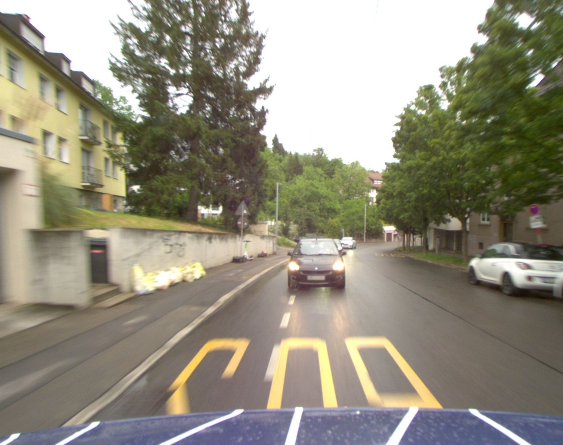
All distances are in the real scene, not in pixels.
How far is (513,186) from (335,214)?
182 feet

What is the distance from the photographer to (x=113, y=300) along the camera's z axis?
25.0 feet

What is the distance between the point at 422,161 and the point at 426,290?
9.40 meters

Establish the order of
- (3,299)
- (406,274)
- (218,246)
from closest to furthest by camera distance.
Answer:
(3,299)
(406,274)
(218,246)

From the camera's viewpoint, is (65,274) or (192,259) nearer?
(65,274)

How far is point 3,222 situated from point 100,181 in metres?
20.7

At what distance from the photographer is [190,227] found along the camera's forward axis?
18.4 meters

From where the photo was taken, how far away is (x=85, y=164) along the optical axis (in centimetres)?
2334

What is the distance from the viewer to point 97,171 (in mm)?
24559

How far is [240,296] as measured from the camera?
946 cm

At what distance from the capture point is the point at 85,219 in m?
10.8

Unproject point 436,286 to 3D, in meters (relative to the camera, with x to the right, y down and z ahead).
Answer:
(5.09, 2.10, 10.73)

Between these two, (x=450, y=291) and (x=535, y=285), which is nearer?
(x=535, y=285)

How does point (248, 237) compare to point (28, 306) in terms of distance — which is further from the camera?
point (248, 237)

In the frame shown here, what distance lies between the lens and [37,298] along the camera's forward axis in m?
6.25

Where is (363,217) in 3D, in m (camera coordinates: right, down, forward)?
(18.79, -0.97, 75.28)

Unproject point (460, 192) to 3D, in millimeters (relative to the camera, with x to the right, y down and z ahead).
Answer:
(10440, -1720, 19263)

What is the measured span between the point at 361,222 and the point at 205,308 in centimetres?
7034

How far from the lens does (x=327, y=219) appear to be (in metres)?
66.5

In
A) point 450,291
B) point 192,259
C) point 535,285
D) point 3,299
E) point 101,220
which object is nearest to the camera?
point 3,299

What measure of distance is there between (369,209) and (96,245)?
72359mm

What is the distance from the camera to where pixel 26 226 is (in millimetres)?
6396

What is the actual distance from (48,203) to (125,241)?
2.68m
